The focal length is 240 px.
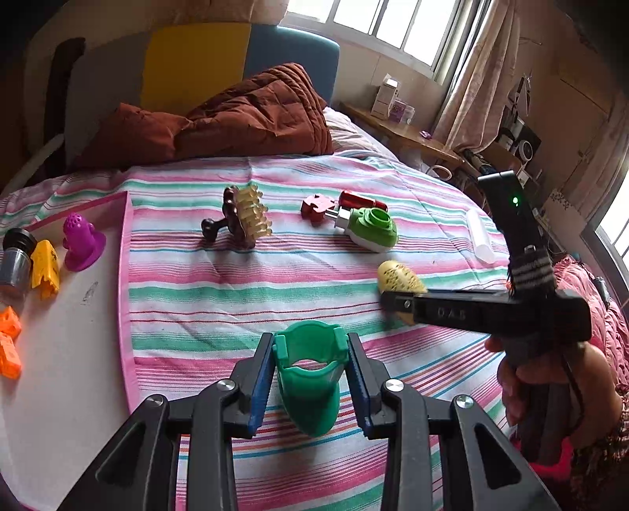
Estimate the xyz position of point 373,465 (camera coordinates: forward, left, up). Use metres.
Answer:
(0.127, -0.045, -0.135)

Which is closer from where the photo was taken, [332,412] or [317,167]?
[332,412]

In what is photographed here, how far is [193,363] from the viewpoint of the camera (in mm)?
149

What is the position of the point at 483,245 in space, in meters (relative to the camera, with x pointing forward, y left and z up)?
(0.356, -0.318, 0.054)

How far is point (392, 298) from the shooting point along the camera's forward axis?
0.200m

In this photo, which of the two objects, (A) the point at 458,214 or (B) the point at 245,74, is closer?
(A) the point at 458,214

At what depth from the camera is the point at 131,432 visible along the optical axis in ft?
0.151

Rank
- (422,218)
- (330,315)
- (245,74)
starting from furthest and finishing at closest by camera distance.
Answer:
(245,74) > (422,218) > (330,315)

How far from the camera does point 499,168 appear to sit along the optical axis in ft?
4.564

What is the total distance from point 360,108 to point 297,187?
3.412 feet

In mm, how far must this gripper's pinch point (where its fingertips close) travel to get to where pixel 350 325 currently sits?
88

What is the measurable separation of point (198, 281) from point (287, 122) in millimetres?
373

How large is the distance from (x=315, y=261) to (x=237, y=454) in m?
0.194

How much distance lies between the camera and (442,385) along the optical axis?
0.604 ft

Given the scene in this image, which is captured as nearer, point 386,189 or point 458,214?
point 386,189

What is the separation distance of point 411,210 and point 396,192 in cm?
5.7

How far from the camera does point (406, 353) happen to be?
0.202 m

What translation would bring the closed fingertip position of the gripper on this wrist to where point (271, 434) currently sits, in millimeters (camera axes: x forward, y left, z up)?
(0, 24, -68)

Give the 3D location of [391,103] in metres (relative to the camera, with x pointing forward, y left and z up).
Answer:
(0.897, -0.396, 0.824)

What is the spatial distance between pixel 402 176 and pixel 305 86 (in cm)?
32.4

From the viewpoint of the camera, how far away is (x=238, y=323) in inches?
7.20

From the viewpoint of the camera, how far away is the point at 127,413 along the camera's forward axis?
105 mm

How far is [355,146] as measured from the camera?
532 millimetres

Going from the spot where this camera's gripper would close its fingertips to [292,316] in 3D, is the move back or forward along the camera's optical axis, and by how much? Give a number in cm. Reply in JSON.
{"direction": "forward", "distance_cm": 7.1}

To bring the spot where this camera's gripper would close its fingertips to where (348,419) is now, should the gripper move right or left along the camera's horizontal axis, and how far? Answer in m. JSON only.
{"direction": "right", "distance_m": 0.028}

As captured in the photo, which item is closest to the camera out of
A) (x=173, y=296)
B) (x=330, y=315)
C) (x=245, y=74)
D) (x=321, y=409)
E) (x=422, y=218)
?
(x=321, y=409)

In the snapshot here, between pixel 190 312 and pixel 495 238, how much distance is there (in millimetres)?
638
